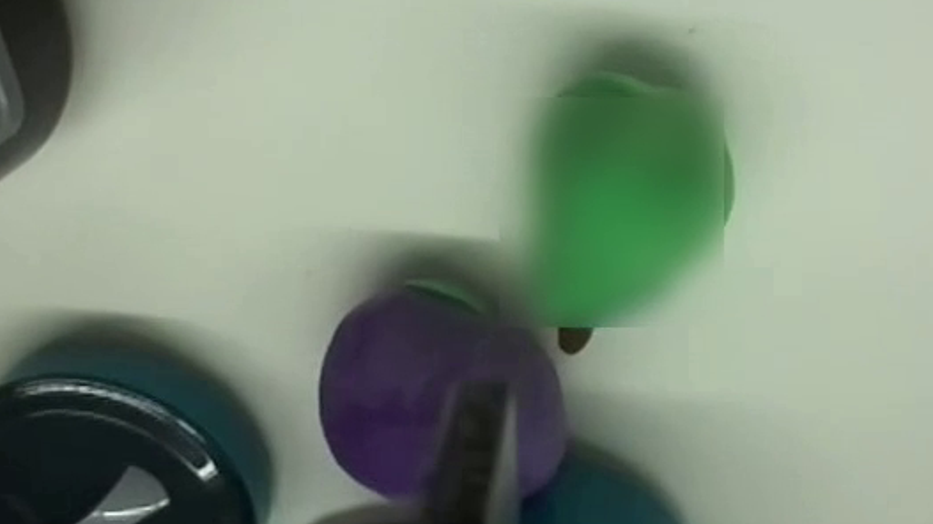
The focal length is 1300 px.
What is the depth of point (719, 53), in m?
0.41
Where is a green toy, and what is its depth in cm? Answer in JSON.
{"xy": [631, 179], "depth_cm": 36.7}
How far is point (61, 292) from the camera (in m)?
0.46
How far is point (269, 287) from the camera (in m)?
0.46
